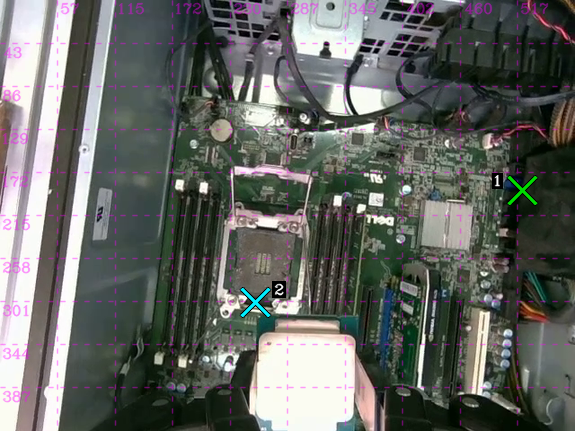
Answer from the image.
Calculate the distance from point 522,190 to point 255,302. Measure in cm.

25.0 cm

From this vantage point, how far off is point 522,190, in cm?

30.1 cm

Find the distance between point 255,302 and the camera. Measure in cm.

31.7 cm

